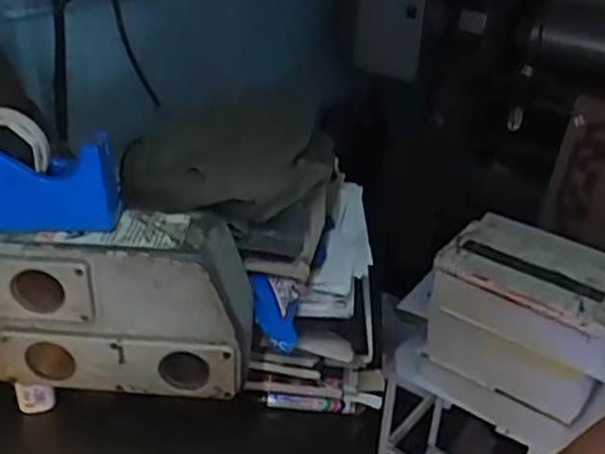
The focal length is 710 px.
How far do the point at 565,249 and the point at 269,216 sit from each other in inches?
29.38

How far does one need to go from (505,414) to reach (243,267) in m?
0.772

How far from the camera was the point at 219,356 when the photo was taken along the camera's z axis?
0.701 metres

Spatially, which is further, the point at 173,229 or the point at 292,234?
the point at 292,234

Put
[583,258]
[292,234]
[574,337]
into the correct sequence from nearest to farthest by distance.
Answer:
[292,234], [574,337], [583,258]

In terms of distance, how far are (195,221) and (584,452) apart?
0.456 meters

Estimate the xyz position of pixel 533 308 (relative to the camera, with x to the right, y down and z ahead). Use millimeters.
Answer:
(379, 133, 1176)

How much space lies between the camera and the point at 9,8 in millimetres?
1487

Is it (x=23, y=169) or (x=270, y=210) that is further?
(x=270, y=210)

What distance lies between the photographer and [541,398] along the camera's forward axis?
126.1 centimetres

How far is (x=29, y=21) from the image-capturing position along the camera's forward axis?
1.499 m

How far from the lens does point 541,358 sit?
1.221 m

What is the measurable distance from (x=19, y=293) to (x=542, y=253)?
93.8cm

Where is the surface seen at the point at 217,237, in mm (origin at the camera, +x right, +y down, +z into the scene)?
(-85, 10, 702)

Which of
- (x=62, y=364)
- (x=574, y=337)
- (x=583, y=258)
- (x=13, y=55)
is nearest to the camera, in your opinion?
(x=62, y=364)

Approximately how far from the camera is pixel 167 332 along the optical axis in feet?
2.268

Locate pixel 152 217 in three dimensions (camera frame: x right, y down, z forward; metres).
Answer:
(-0.152, -0.009, 0.715)

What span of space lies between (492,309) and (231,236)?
2.076 ft

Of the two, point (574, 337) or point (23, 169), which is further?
point (574, 337)

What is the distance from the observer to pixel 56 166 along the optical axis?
0.686 metres

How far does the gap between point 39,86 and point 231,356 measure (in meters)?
1.146

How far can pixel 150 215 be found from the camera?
71.8cm

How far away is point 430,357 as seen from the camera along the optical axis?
1395 mm
